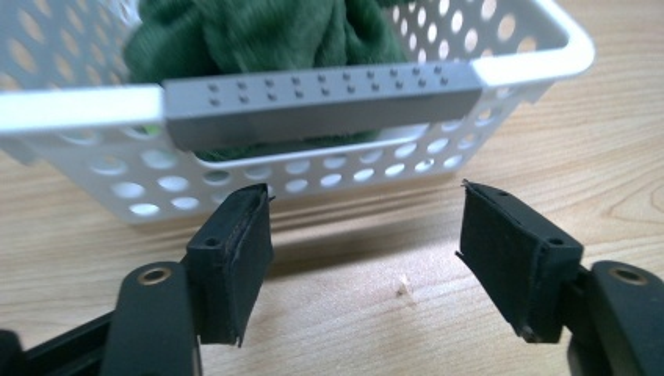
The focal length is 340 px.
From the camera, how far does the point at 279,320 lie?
122mm

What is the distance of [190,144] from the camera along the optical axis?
83mm

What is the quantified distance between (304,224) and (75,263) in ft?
0.284

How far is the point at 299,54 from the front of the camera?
105 millimetres

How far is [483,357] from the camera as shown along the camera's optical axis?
0.122m

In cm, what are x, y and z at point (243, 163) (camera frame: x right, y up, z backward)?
(-2.5, 0.7, -9.7)

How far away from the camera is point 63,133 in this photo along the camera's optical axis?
0.237 feet

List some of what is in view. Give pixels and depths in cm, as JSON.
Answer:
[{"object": "green cloth", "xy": [259, 35], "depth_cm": 10.0}]

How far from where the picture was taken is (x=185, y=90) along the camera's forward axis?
76mm

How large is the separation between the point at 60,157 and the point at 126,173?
0.054 ft

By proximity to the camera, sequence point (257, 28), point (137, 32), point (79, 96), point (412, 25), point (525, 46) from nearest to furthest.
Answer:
point (79, 96)
point (257, 28)
point (525, 46)
point (137, 32)
point (412, 25)

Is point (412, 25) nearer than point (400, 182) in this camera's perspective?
No

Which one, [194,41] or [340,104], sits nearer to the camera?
[340,104]

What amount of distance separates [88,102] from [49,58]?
0.055 metres

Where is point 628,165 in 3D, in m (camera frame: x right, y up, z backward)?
(0.161, 0.012, -0.181)

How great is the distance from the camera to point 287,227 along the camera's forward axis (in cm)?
14.1

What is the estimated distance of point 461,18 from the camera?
0.153 m
